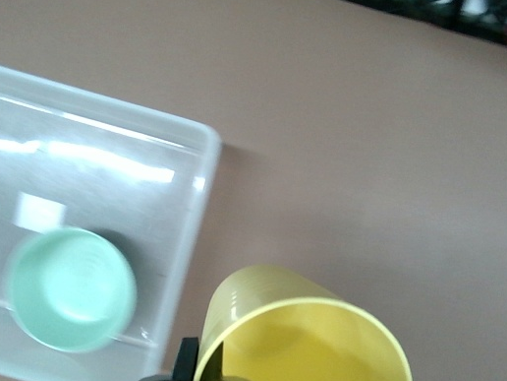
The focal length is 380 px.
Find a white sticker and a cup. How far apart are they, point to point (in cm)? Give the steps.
White sticker: at (38, 215), depth: about 39.3 cm
Cup: at (69, 281), depth: about 40.2 cm
Difference across the image: about 7.5 cm
Depth difference = 40.2 - 39.3 = 0.9 cm
Total distance = sqrt(difference across the image^2 + depth difference^2) = sqrt(7.5^2 + 0.9^2) = 7.6 cm
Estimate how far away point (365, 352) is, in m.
0.172
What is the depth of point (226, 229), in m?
0.396
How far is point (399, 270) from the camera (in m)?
0.402
